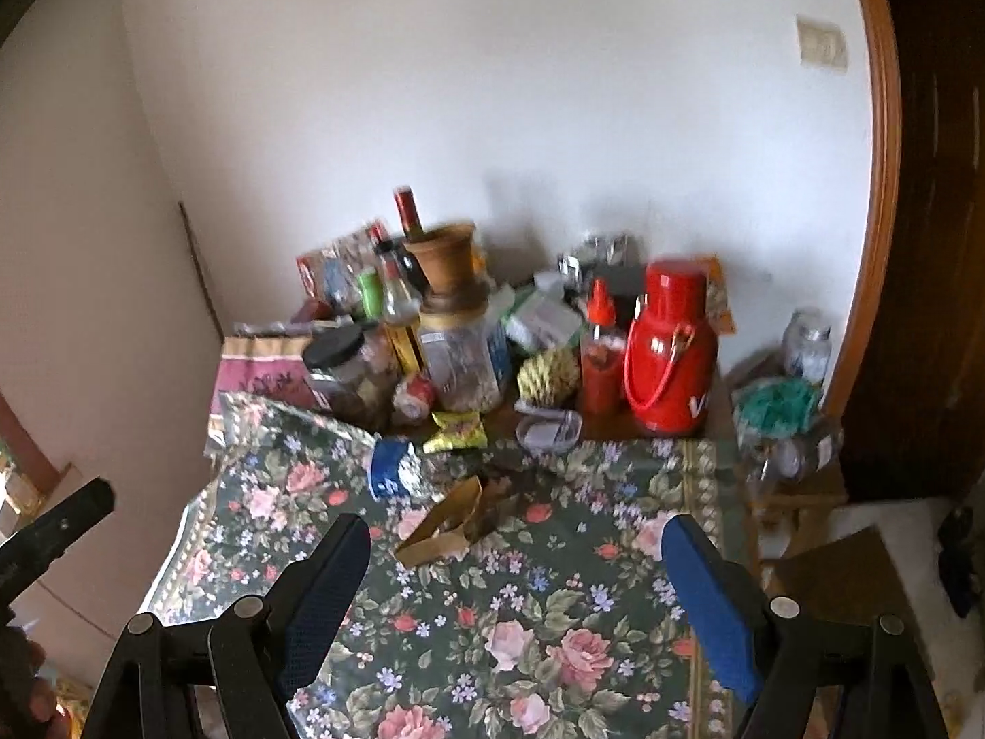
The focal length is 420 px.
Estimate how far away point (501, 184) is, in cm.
65.1
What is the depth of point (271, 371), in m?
0.638
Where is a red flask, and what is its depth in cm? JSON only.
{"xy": [669, 362], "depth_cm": 39.4}
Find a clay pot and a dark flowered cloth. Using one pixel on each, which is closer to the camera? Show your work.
Clay pot: pixel (443, 251), depth: about 44.6 cm
Dark flowered cloth: pixel (533, 678), depth: about 30.3 cm
Comparison: 30.3 < 44.6
Answer: dark flowered cloth
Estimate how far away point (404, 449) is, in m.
0.466
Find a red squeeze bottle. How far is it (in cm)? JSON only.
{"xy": [601, 340], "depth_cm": 48.3}
